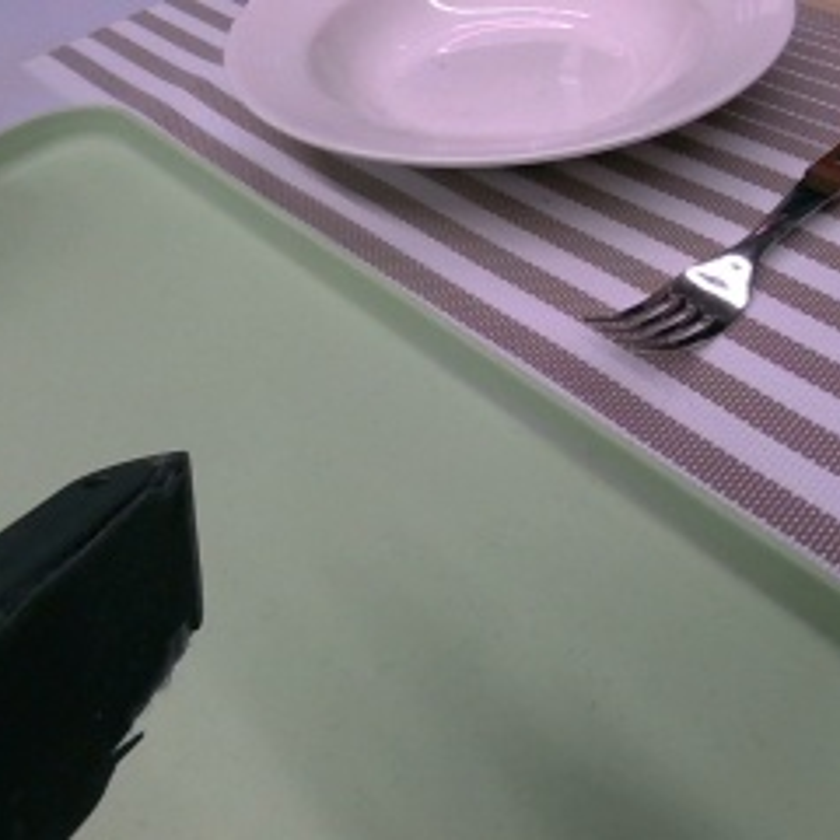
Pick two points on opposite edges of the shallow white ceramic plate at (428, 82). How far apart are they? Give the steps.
Actual size ≈ 17.6 cm
Opposite edges: (232, 82), (750, 82)
Size in the image = 750 − 232 = 518 px
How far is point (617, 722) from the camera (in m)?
0.153
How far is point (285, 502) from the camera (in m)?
0.194
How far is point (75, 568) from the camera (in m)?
0.064
